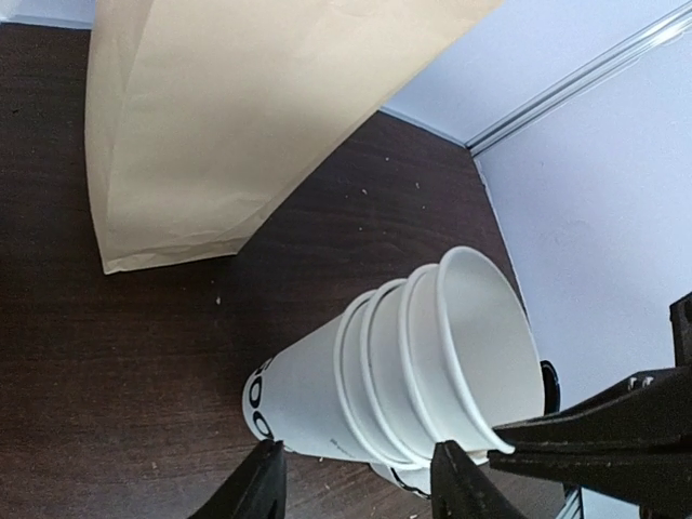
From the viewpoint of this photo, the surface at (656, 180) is 45.4 centimeters away.
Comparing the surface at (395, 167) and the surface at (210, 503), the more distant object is the surface at (395, 167).
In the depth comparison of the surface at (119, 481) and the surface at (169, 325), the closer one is the surface at (119, 481).
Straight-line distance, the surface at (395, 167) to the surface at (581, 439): 43.7 centimeters.
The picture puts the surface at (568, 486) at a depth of 53.8 centimeters.
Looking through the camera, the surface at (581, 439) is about 9.4 centimeters away.
